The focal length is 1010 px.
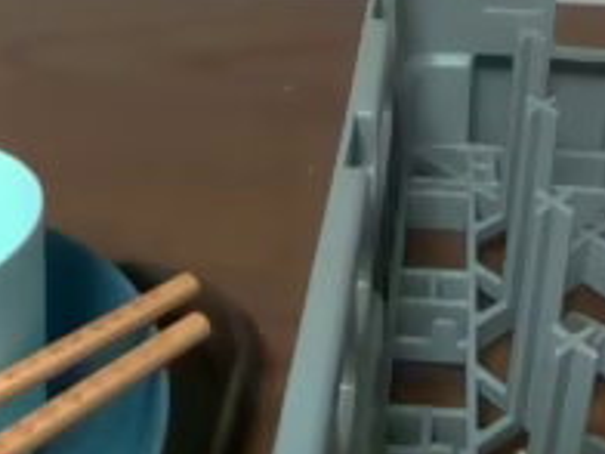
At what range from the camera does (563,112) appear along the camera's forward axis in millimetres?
413

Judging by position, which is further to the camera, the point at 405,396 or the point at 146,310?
the point at 405,396

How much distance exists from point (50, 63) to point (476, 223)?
0.836 ft

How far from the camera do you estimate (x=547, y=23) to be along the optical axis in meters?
0.384

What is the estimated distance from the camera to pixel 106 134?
0.467 metres

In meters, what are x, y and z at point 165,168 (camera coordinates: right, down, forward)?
(-0.059, -0.026, 0.444)

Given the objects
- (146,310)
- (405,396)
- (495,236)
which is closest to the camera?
(146,310)

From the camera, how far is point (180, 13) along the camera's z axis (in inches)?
22.58

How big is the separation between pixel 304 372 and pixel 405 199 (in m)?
0.210

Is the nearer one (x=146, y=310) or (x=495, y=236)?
(x=146, y=310)

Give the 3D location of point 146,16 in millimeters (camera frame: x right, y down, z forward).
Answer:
(-87, -119, 570)

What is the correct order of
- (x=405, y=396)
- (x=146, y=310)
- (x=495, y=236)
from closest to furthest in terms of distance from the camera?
(x=146, y=310)
(x=405, y=396)
(x=495, y=236)

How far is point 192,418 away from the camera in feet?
1.065

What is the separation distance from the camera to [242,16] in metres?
0.569

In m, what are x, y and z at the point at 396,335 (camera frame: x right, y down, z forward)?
(0.032, 0.035, 0.336)

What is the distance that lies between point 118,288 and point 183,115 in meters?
0.191

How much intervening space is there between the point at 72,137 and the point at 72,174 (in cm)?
3.0

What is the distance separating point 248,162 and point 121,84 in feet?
0.324

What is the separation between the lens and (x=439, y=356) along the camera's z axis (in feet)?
1.086

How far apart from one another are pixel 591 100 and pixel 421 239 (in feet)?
0.309

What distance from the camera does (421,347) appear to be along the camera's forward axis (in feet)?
1.085

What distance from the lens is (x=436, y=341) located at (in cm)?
33.2

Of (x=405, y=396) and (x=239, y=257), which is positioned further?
(x=239, y=257)
